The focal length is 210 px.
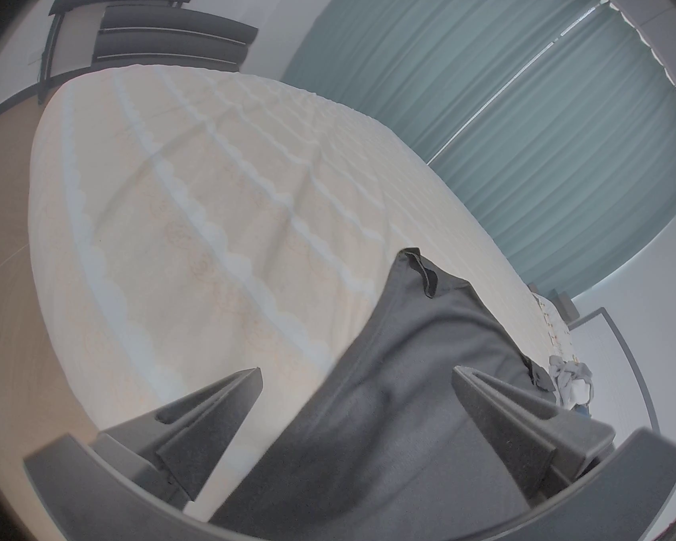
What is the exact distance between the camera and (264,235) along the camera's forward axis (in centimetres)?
15.6

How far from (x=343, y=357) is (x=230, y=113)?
12.74 inches

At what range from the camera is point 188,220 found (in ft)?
0.415

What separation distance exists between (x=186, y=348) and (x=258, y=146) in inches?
8.92

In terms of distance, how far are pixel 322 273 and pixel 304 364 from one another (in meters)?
0.074

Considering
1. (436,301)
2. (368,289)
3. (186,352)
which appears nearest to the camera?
(186,352)

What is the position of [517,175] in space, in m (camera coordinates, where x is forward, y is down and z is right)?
(1.062, -0.680, 1.250)

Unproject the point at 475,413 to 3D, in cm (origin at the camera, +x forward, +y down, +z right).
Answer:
(6.0, 5.6, 5.2)

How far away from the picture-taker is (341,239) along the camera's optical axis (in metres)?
0.208

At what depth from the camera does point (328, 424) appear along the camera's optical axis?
10.4cm

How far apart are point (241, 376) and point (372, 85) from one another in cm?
193.8

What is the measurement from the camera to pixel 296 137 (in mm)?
282

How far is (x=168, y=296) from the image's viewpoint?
98mm

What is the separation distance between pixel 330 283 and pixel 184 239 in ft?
0.367

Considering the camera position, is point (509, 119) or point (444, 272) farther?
point (509, 119)

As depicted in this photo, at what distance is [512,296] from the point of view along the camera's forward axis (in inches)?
23.16

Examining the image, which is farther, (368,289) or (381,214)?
(381,214)

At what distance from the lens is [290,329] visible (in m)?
0.131

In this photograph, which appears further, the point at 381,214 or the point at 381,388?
the point at 381,214

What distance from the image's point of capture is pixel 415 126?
128.5cm

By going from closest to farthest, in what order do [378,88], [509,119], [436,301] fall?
[436,301], [509,119], [378,88]

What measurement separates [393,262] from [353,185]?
0.443 feet

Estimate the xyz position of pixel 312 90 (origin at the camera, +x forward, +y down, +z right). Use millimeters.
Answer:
(1512, -1629, -262)
